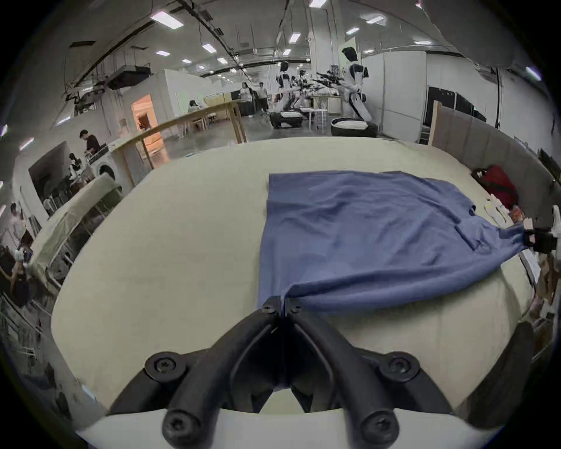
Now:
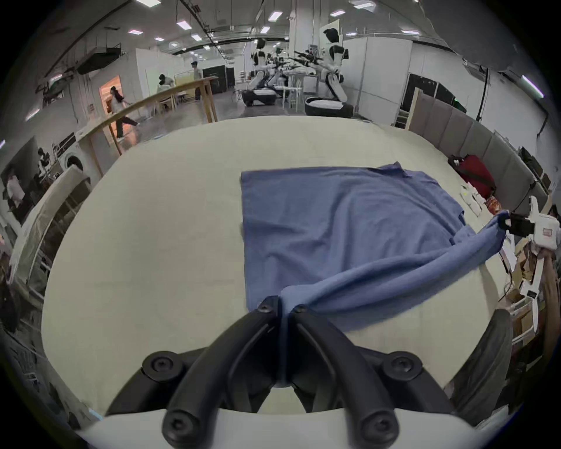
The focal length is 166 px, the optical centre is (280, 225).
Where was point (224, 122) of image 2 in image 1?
[253, 142]
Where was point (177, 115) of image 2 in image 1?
[208, 135]
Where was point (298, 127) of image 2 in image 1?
[324, 146]
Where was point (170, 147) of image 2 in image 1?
[203, 162]
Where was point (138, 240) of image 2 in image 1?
[170, 241]
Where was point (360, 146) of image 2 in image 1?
[384, 162]
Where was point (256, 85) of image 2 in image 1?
[283, 107]
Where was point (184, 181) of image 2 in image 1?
[218, 192]
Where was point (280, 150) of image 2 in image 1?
[308, 167]
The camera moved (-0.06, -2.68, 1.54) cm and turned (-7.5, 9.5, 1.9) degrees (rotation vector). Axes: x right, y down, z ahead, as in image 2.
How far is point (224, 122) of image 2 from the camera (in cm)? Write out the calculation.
In image 1: (253, 142)
Lens distortion: too large to triangulate
Depth by eye ≈ 73.7 cm
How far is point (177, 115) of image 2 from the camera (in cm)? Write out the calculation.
In image 1: (208, 135)
Lens distortion: too large to triangulate
Depth by eye ≈ 335.4 cm
